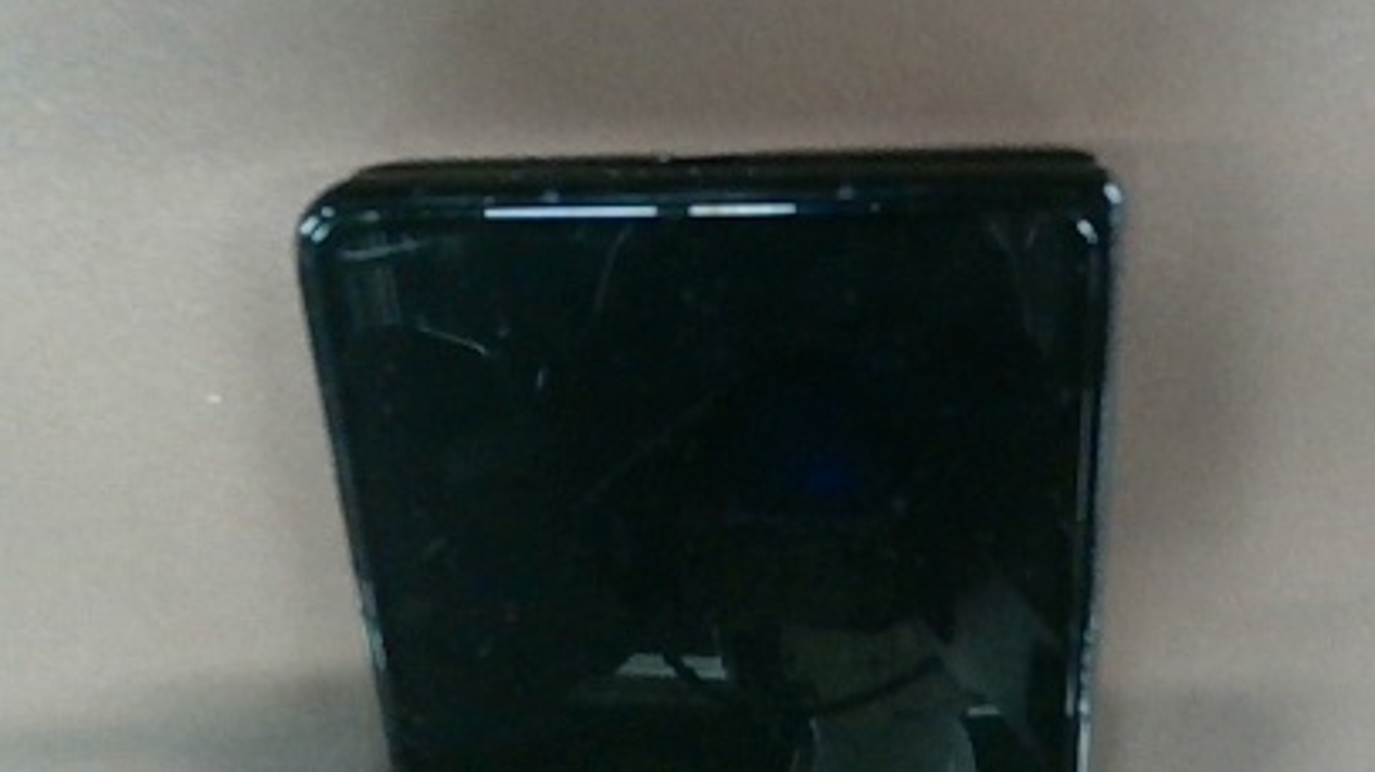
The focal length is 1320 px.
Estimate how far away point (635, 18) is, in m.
0.114
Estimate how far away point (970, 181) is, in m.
0.109
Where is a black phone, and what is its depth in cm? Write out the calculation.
Location: (719, 445)
Edge pixels: (376, 665), (1087, 656)
Size in the image = √((1087 - 376)² + (665 - 656)²) = 711 px
Real size ≈ 6.8 cm
Depth = focal length · real size / size in the image = 1320 · 6.8 / 711 = 12.6 cm
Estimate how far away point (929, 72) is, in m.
0.116
